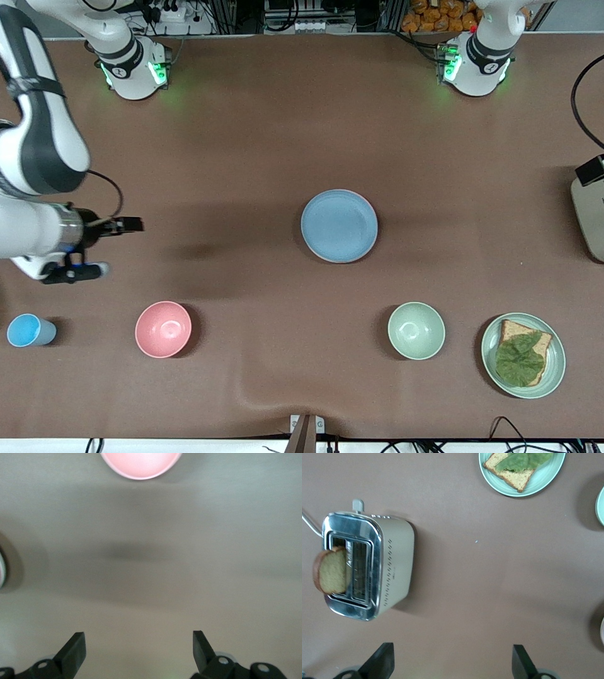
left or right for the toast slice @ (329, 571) left
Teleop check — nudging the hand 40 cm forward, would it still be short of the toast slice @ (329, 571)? no
